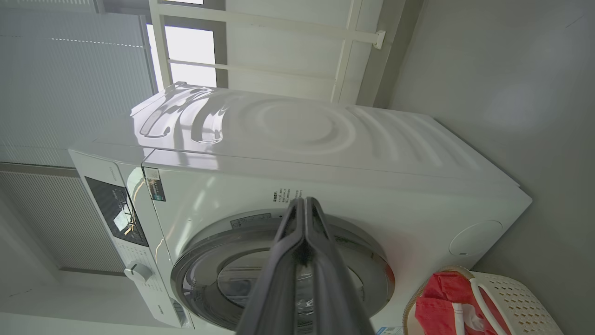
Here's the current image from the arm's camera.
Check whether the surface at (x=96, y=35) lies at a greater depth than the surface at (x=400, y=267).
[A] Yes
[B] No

A

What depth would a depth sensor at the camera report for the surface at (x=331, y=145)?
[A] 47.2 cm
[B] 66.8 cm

A

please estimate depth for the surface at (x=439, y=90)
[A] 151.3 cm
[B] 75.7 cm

B

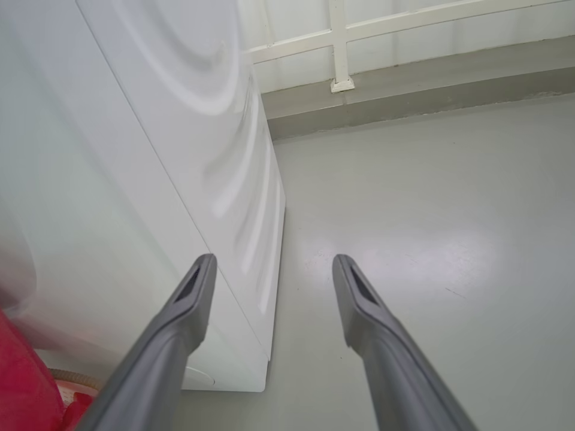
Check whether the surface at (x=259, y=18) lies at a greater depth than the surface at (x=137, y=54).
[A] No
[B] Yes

B

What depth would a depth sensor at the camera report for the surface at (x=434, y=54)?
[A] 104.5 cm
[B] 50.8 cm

A

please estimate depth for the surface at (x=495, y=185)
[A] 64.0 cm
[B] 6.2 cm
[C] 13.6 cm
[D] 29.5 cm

A

